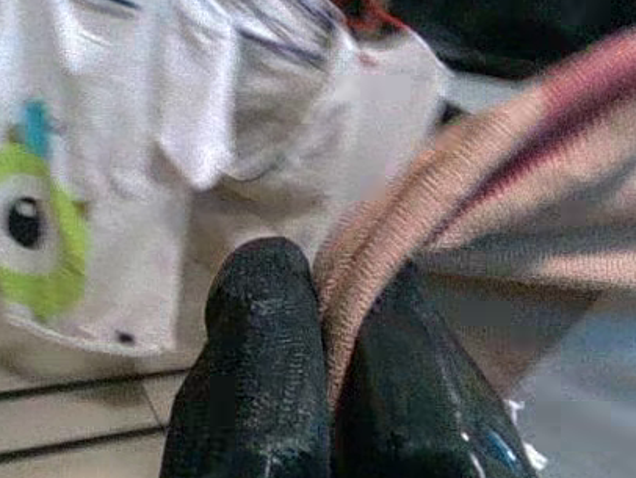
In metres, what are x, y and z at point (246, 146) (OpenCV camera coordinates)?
(-0.103, -0.133, 0.911)

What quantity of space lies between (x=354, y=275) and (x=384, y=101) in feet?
3.14

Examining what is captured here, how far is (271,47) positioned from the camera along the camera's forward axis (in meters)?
0.90

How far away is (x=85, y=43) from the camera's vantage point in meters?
0.79

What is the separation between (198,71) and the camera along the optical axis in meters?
0.77

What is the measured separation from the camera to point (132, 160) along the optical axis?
82.7 cm

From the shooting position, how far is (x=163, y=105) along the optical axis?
0.79 metres

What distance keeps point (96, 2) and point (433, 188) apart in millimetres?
819

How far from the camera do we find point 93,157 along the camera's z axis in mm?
838

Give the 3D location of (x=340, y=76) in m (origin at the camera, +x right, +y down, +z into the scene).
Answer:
(0.030, -0.221, 0.866)

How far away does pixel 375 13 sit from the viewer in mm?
980

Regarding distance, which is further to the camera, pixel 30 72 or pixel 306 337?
pixel 30 72

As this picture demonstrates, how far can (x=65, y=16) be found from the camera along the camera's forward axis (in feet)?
2.59

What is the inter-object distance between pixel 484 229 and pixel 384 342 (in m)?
0.03

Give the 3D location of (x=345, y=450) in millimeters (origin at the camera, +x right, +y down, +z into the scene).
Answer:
(3, 22, 66)

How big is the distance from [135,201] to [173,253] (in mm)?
94

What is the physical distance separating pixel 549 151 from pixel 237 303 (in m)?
0.04

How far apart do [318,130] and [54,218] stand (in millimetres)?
403

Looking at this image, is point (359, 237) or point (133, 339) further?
point (133, 339)

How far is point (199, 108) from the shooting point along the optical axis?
0.77m

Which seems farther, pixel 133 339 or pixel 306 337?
pixel 133 339
